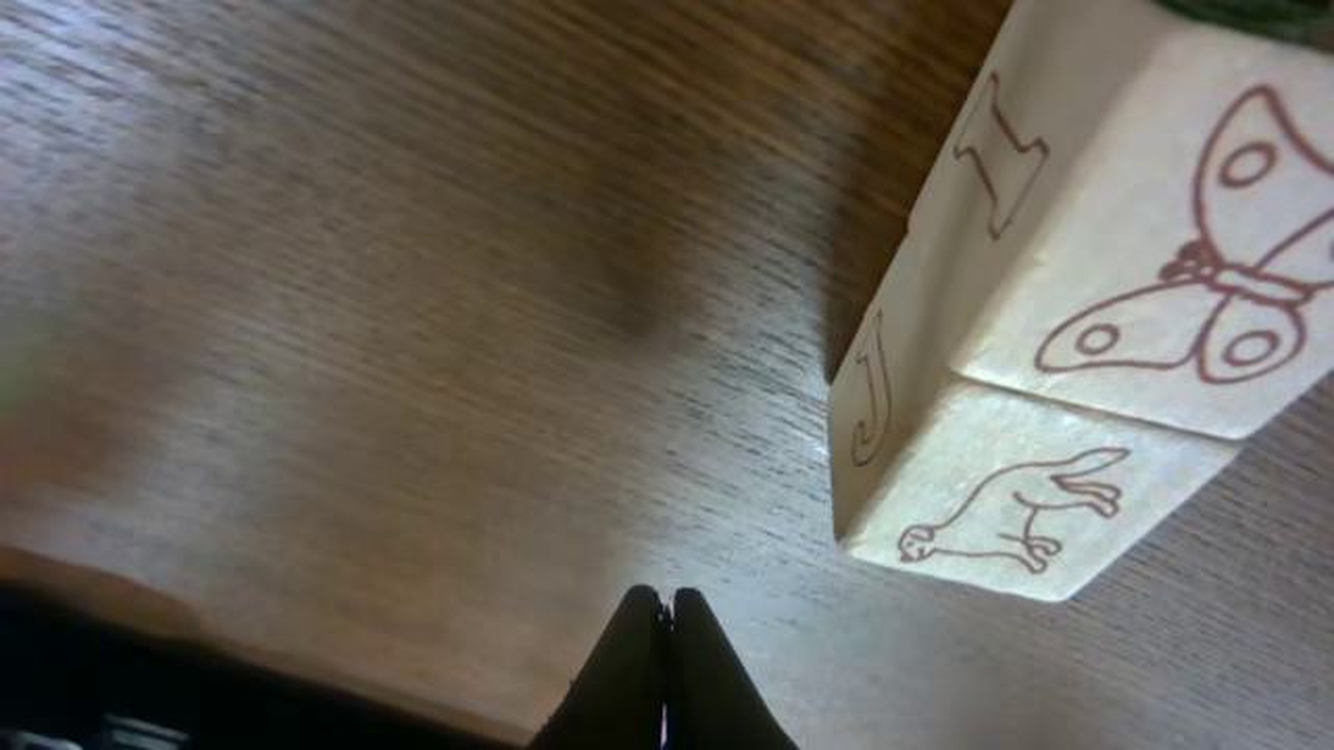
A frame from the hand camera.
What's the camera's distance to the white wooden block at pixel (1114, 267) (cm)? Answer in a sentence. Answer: From where the picture was taken, the white wooden block at pixel (1114, 267) is about 5.2 cm away.
